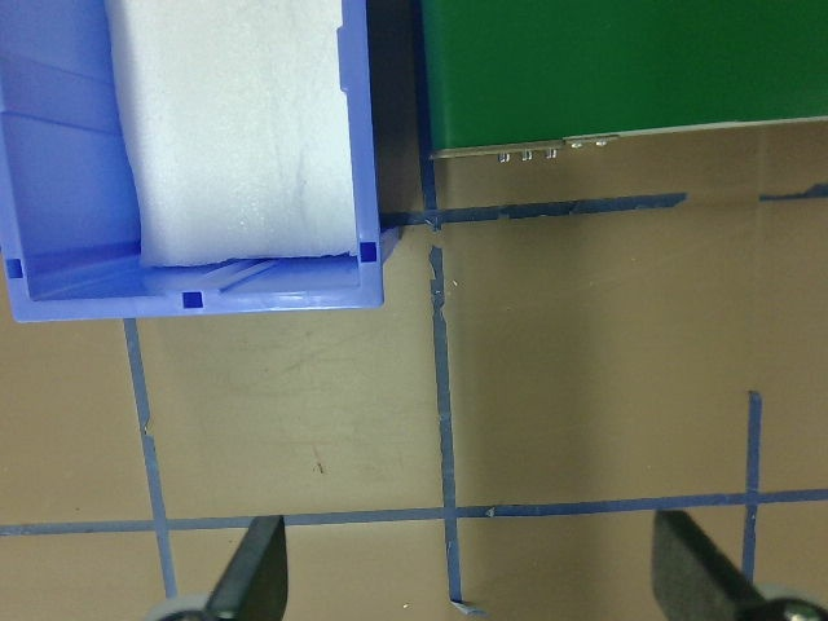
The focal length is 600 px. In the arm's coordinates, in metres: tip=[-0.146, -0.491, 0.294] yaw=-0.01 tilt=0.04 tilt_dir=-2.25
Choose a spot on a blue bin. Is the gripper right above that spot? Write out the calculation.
Blue bin: pixel (70, 220)
Spot straight below the gripper: (446, 330)
Gap right in the picture ≈ -0.225 m
Gap up in the picture ≈ 0.087 m
Picture right, in the arm's axes = (cos(yaw), sin(yaw)) = (cos(-0.01), sin(-0.01)) = (1.000, -0.010)
Picture up, in the arm's axes = (-sin(yaw), cos(yaw)) = (0.010, 1.000)
Move = gap right × picture right + gap up × picture up = -0.225 × (1.000, -0.010) + 0.087 × (0.010, 1.000) = (-0.224, 0.089) m
Target = tip + move = (-0.146, -0.491) + (-0.224, 0.089) = (-0.370, -0.402) m
Distance to move = √((-0.224)² + 0.089²) = 0.241 m
Lined up (within 0.02 m)? 0.241 ≥ 0.02, so no
